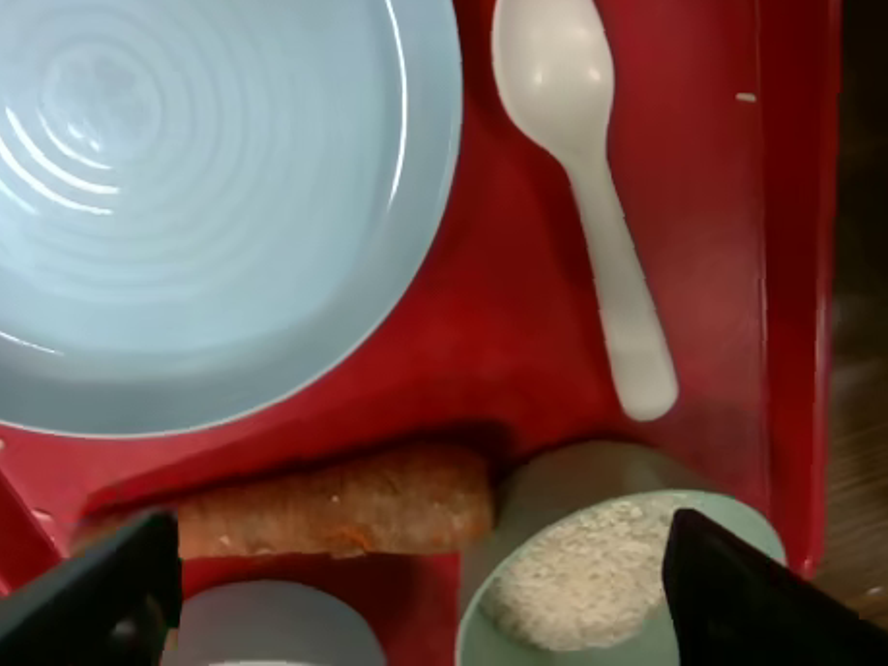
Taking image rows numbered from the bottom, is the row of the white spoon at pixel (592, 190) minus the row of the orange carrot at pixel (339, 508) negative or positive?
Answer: positive
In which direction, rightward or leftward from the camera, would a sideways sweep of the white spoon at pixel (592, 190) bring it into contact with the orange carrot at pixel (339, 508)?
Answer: leftward
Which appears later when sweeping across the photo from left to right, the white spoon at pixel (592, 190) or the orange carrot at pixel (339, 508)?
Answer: the white spoon
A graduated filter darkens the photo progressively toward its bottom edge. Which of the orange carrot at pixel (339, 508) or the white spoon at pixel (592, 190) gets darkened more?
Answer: the orange carrot
